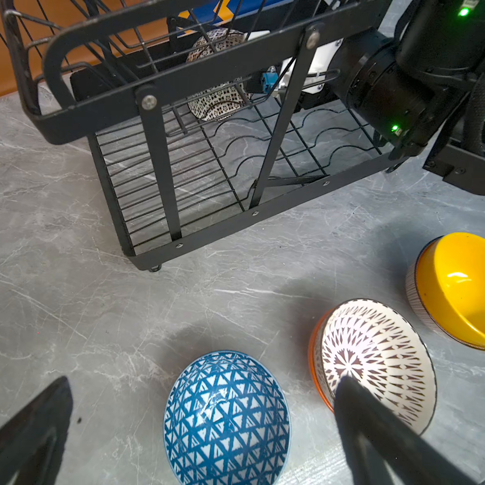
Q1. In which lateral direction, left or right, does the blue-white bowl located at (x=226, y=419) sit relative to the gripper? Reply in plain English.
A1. Horizontally, the blue-white bowl located at (x=226, y=419) is offset from the gripper to the right.

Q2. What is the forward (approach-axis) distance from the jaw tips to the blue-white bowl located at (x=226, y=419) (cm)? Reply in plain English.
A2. Measured along the approach axis, the fingertips are short of the blue-white bowl located at (x=226, y=419) by 11.3 centimetres.

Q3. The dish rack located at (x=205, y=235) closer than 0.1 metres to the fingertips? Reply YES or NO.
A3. NO

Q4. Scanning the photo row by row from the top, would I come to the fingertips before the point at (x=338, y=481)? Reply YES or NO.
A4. YES.

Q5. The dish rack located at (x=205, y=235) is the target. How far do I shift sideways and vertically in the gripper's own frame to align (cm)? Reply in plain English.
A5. The in-plane displacement from the gripper axis to the dish rack located at (x=205, y=235) amounts to 0.2 centimetres to the left and 5.0 centimetres down.

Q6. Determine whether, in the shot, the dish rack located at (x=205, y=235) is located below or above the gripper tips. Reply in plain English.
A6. In the shot, the dish rack located at (x=205, y=235) is above the gripper tips.

